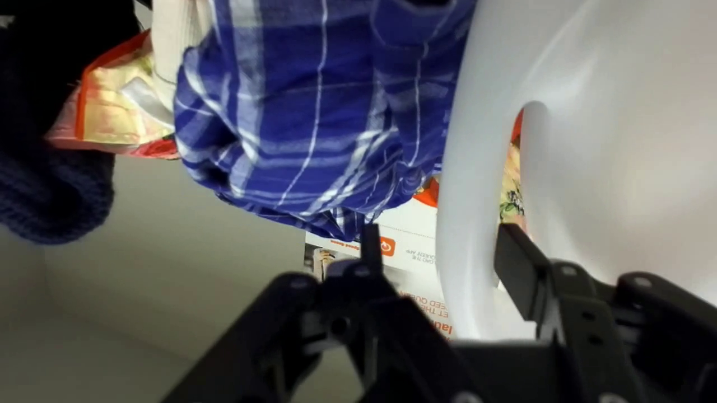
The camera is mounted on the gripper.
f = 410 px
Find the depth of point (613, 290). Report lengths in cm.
Its depth is about 12 centimetres.
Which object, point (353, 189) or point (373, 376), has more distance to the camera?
Point (353, 189) is deeper.
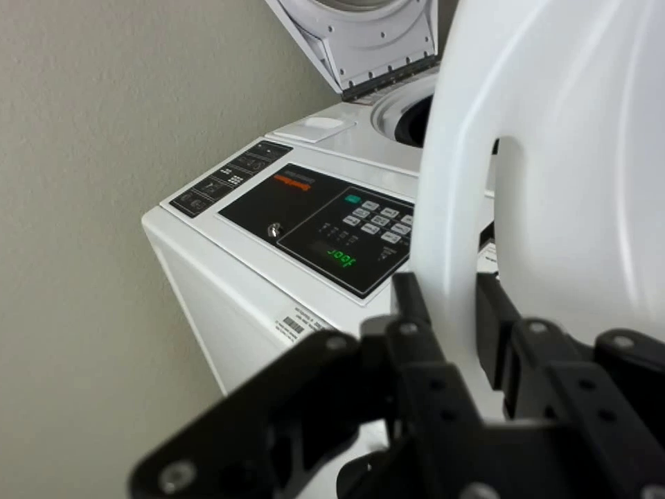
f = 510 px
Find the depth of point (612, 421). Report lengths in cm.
Its depth is about 9 centimetres.
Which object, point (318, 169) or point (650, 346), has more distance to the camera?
Point (318, 169) is deeper.
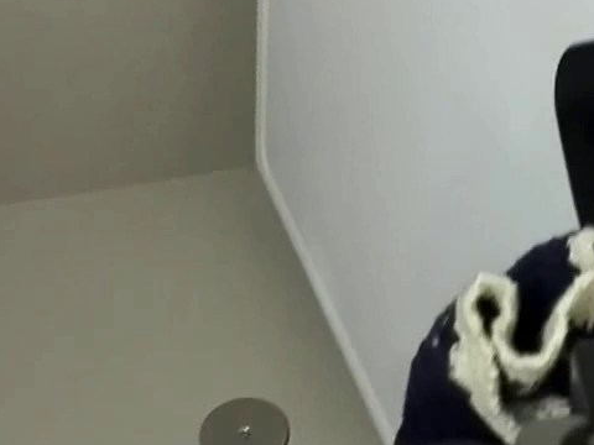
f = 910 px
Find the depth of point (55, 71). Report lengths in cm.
Its depth is about 118 centimetres.
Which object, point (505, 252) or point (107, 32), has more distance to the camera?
Point (107, 32) is deeper.
